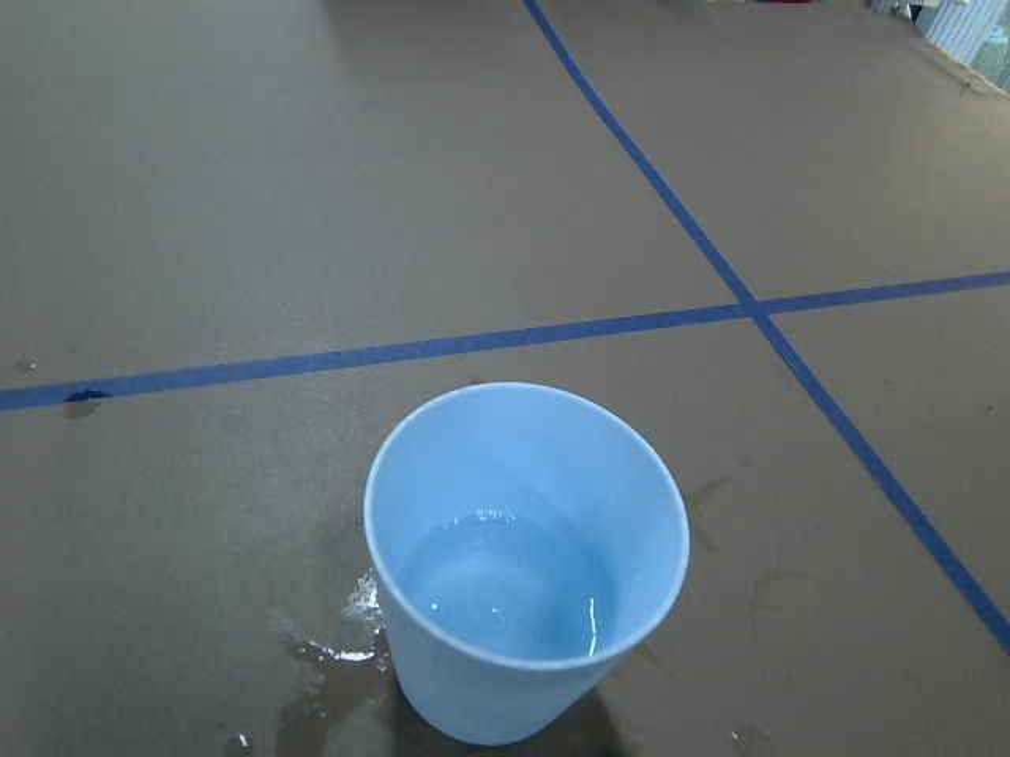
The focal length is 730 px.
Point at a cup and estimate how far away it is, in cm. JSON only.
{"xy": [527, 521], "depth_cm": 22.2}
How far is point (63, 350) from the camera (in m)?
0.287
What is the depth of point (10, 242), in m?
0.327
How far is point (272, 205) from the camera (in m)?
0.375
